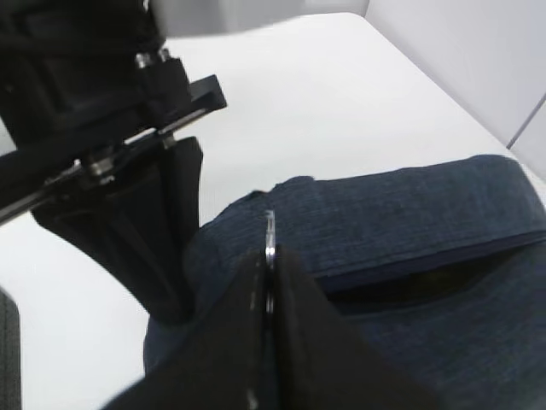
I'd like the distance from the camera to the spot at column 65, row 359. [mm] About 320 mm
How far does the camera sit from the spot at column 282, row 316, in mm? About 85 mm
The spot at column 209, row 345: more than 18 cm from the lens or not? Nope
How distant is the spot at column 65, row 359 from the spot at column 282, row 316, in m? About 0.302 m
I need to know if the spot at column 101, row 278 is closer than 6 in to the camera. Nope
